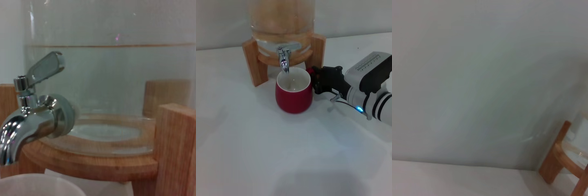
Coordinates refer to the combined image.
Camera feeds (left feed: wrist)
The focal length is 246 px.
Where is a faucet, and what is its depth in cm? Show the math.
Position in the image: (29, 122)
Edge pixels: (13, 80), (44, 136)
Size in pixels = sqrt((44 - 13)^2 + (136 - 80)^2) = 64 px
True size ≈ 4.5 cm
Distance = focal length * true size / size in pixels = 246 * 4.5 / 64 = 17.3 cm
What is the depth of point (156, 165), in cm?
17.9
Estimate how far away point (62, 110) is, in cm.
18.2
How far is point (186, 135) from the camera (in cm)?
15.6
